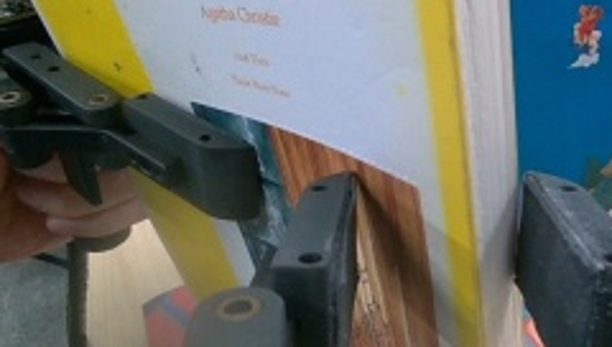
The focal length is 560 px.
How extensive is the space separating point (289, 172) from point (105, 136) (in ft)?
0.21

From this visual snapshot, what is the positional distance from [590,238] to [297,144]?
0.06 metres

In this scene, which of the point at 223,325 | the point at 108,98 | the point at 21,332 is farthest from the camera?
the point at 21,332

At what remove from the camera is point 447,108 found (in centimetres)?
7.6

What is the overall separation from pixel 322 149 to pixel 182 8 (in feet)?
0.19

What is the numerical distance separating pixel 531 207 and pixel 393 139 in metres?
0.03

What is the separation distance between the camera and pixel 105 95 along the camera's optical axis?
170mm

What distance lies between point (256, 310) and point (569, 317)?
44 mm

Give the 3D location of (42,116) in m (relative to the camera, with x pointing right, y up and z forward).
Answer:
(-0.075, 0.017, 0.174)

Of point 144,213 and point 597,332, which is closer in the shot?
point 597,332

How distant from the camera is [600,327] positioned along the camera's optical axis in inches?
2.71

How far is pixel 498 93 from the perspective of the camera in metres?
0.08

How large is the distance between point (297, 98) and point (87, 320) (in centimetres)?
37.5

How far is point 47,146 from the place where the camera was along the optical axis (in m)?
0.17

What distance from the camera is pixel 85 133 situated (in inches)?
6.60

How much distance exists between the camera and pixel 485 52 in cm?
7.3

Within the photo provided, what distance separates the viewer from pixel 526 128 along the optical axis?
304 millimetres

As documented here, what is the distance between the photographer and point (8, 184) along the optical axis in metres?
0.22

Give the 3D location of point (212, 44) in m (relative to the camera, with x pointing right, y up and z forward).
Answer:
(-0.022, 0.031, 0.139)

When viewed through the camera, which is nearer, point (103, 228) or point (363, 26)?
point (363, 26)

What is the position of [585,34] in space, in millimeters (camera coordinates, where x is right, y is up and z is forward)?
(153, 77, 285)

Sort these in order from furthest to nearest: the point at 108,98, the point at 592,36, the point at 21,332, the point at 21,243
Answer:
the point at 21,332 > the point at 592,36 > the point at 21,243 > the point at 108,98
